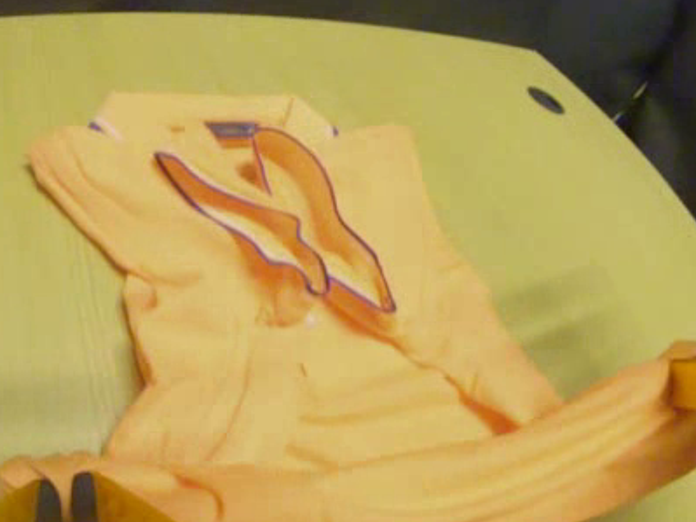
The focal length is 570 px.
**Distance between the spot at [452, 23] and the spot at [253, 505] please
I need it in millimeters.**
Approximately 717 mm

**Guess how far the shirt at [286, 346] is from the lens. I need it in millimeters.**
Approximately 294 mm

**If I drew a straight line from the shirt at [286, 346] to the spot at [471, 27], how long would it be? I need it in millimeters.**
Approximately 647 mm

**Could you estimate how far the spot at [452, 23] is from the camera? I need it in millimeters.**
Approximately 717 mm

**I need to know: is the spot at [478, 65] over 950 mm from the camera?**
No

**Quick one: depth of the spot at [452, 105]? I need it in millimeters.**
Approximately 597 mm

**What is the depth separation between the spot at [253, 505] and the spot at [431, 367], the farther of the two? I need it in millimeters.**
Approximately 118 mm

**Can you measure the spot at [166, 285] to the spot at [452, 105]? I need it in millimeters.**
Approximately 430 mm

